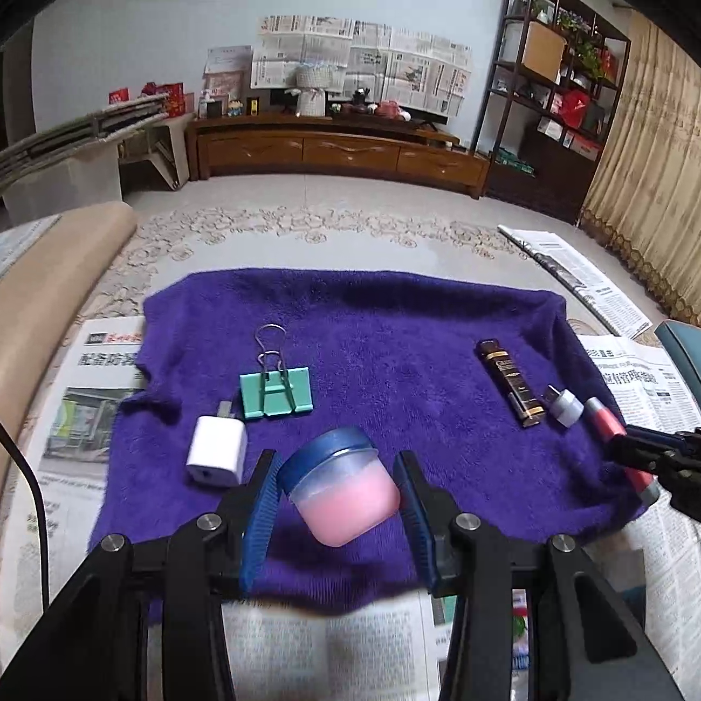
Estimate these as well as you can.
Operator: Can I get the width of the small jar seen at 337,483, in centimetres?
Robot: In reality, the small jar seen at 337,483 is 3.2 centimetres wide.
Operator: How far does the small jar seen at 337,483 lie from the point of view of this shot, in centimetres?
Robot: The distance between the lens and the small jar seen at 337,483 is 10.3 centimetres.
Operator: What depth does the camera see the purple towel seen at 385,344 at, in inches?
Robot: The distance from the camera to the purple towel seen at 385,344 is 9.7 inches.
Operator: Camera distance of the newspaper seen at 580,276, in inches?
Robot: The newspaper seen at 580,276 lies at roughly 16.0 inches from the camera.
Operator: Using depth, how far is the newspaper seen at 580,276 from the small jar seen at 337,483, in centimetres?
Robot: The segment joining the newspaper seen at 580,276 and the small jar seen at 337,483 has a length of 52.8 centimetres.
